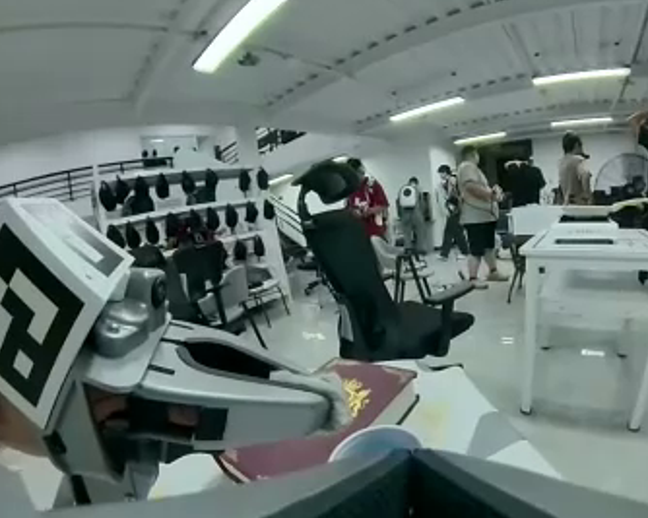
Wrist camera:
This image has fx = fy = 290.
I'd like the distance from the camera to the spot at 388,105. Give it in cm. 470.7 centimetres
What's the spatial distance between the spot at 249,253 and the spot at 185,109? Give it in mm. 2142 millimetres
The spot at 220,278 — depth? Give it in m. 3.181 metres
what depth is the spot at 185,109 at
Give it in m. 3.884 metres
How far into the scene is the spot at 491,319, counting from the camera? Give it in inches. 83.4 inches
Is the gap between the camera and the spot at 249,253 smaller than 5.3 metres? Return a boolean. true
